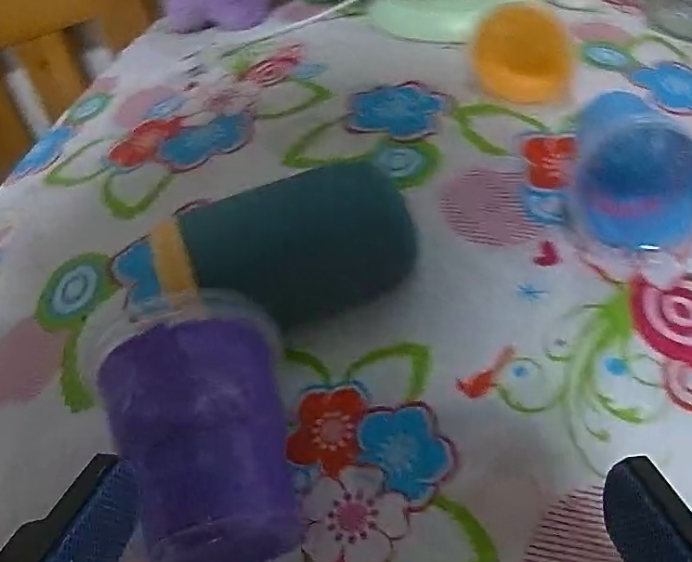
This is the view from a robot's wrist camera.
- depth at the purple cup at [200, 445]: 0.16 metres
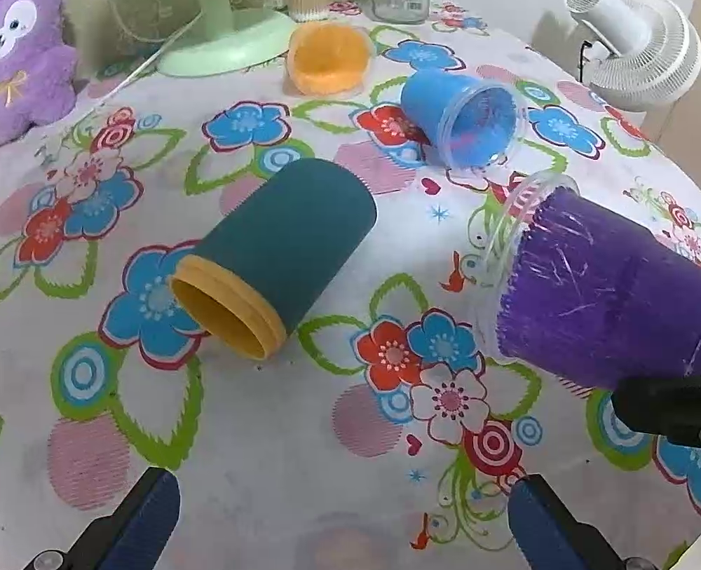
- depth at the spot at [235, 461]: 0.19 metres
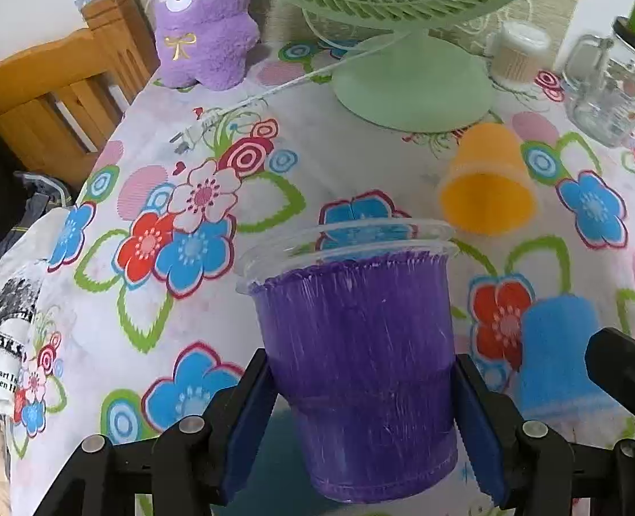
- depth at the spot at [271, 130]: 0.33 metres
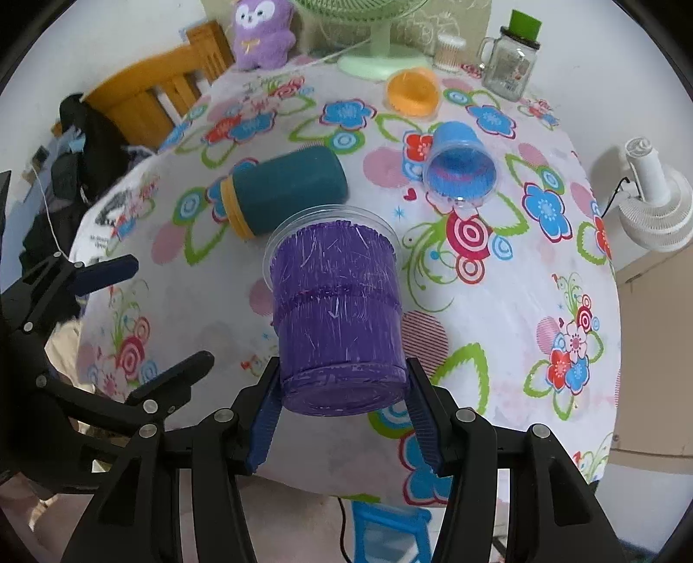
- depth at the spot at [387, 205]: 0.26 metres
